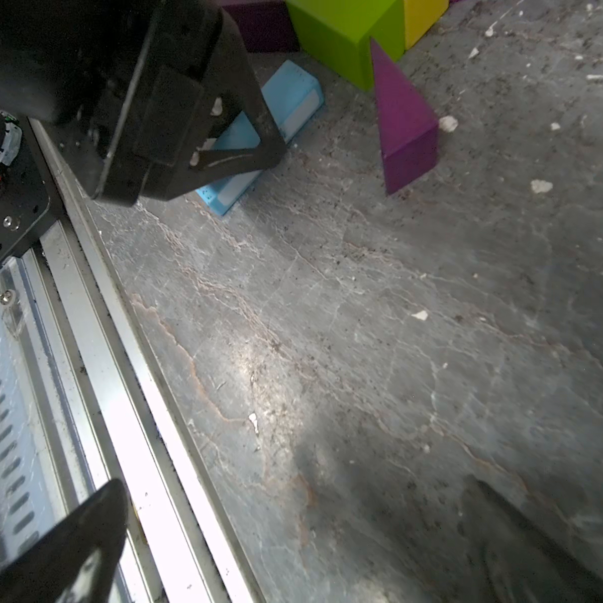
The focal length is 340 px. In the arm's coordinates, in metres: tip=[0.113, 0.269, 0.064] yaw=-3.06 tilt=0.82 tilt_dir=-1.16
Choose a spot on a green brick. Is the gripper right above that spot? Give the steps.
Green brick: at (336, 26)
Spot straight below the gripper: (345, 467)
Gap right in the image ≈ 0.009 m (measured in the arm's xy plane; from this camera angle, the point appears left of the landing spot)
Gap up in the image ≈ 0.188 m
Image right, in the arm's axes = (cos(yaw), sin(yaw)) = (cos(-3.06), sin(-3.06)) = (-0.997, -0.082)
Image up, in the arm's axes = (-sin(yaw), cos(yaw)) = (0.082, -0.997)
Move = gap right · image right + gap up · image up = 0.009 · (-0.997, -0.082) + 0.188 · (0.082, -0.997) = (0.006, -0.188) m
New position = tip + move = (0.113, 0.269) + (0.006, -0.188) = (0.119, 0.081) m
Distance to move = √(0.006² + (-0.188)²) = 0.188 m
Lined up (within 0.02 m)? 0.188 ≥ 0.02, so no
